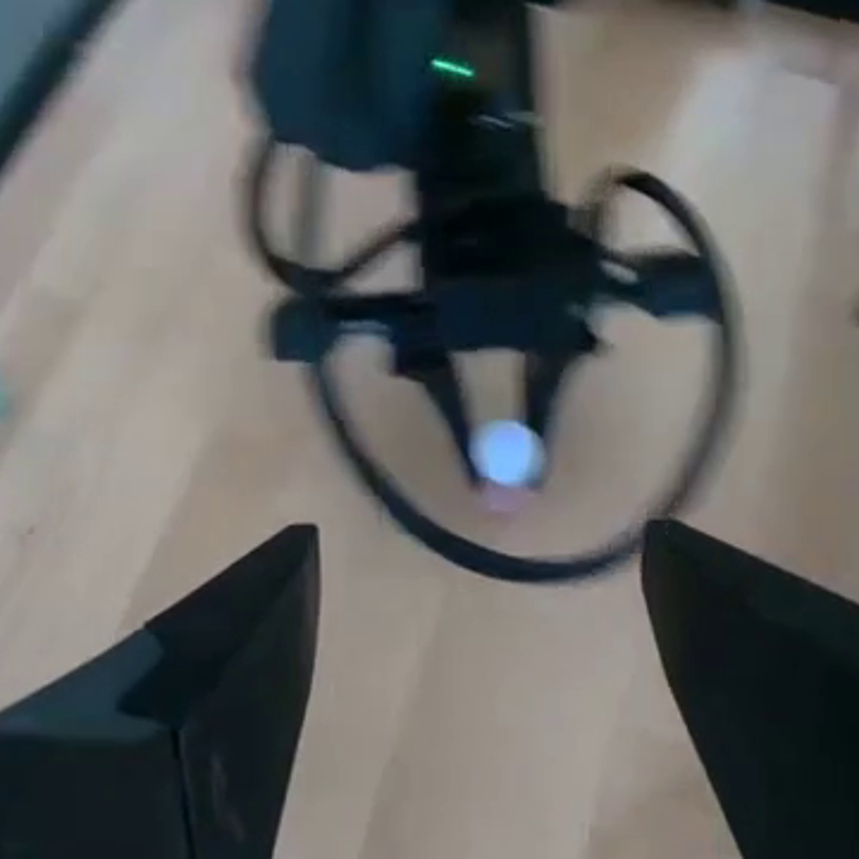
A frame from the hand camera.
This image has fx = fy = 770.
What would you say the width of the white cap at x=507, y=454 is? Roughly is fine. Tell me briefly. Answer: Probably around 3cm.
